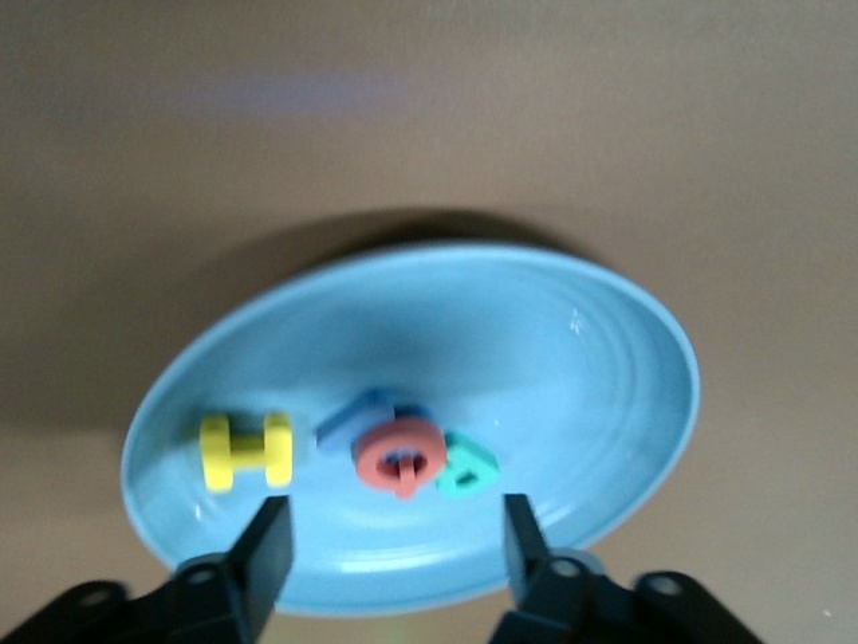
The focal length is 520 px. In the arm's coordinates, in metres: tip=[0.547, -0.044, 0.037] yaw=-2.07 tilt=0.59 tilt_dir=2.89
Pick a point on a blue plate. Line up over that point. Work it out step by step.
Blue plate: at (534, 352)
Spot straight below the gripper: (389, 458)
Error right in the picture ≈ 0.054 m
Error up in the picture ≈ 0.028 m
Picture right, in the arm's axes = (cos(yaw), sin(yaw)) = (cos(-2.07), sin(-2.07)) = (-0.479, -0.878)
Picture up, in the arm's axes = (-sin(yaw), cos(yaw)) = (0.878, -0.479)
Move = error right × picture right + error up × picture up = 0.054 × (-0.479, -0.878) + 0.028 × (0.878, -0.479) = (-0.001, -0.061) m
New position = tip + move = (0.547, -0.044) + (-0.001, -0.061) = (0.546, -0.105) m
Length of the move = √((-0.001)² + (-0.061)²) = 0.061 m
Lined up before the move (within 0.02 m)? 0.061 ≥ 0.02, so no
